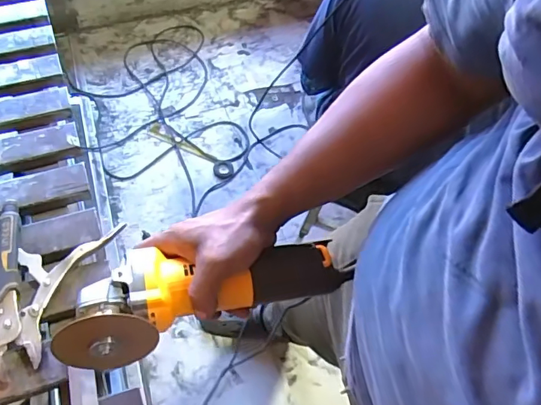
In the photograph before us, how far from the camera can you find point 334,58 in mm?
994

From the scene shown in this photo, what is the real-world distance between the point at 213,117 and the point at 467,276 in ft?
5.015

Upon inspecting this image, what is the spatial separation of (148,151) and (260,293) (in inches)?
51.03

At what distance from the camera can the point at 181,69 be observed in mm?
1873

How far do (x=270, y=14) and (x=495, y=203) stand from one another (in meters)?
1.994

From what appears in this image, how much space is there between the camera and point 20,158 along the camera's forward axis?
60.7 cm

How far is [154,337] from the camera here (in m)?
0.441

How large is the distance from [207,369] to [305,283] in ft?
3.105

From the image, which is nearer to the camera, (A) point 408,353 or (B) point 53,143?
(A) point 408,353

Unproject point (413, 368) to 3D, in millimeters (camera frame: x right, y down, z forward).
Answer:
(93, 112, 357)

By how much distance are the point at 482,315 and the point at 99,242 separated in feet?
1.355

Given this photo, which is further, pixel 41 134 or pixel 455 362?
pixel 41 134

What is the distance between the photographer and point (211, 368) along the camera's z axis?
1.343 m

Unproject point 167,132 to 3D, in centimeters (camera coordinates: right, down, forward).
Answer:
(-39.3, -26.5, 173.0)

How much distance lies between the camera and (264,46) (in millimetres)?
2006

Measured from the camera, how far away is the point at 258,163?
1.718 metres

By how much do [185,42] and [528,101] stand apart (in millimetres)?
1859

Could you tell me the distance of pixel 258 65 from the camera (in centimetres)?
193.1

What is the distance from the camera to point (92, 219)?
0.593 metres

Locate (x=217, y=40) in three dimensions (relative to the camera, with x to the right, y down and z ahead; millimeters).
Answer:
(-234, -695, 1971)

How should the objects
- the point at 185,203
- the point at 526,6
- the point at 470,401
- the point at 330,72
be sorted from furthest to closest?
1. the point at 185,203
2. the point at 330,72
3. the point at 470,401
4. the point at 526,6

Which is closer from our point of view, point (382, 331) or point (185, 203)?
point (382, 331)

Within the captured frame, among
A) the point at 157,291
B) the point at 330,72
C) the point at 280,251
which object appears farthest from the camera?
the point at 330,72
